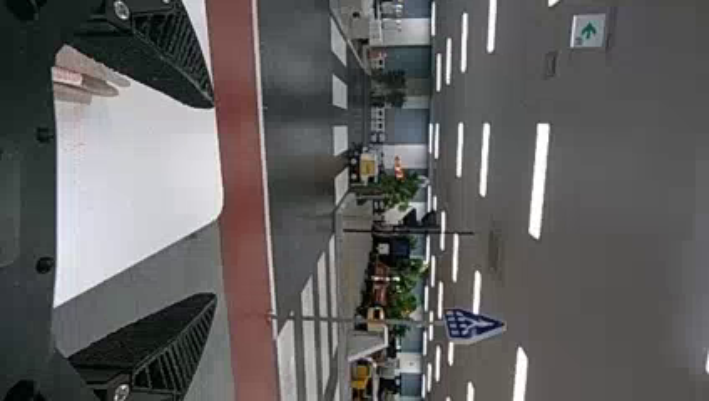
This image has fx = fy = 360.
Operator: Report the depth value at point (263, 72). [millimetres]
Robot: ~3227 mm
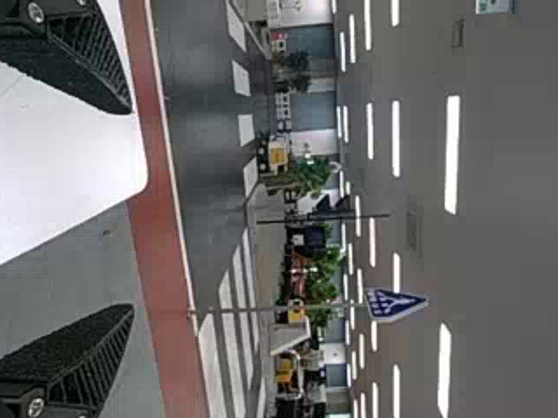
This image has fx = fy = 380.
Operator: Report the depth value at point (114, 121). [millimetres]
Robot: ~561 mm
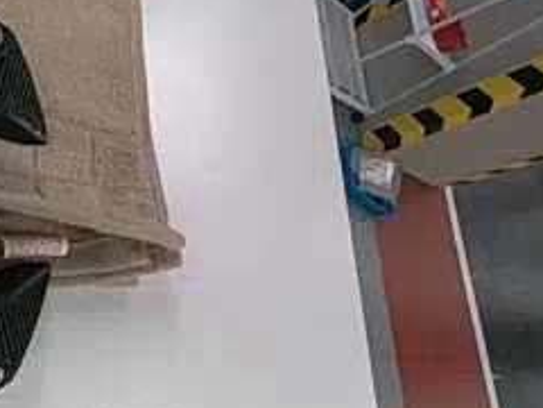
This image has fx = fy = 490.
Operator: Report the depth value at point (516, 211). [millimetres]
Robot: ~4042 mm
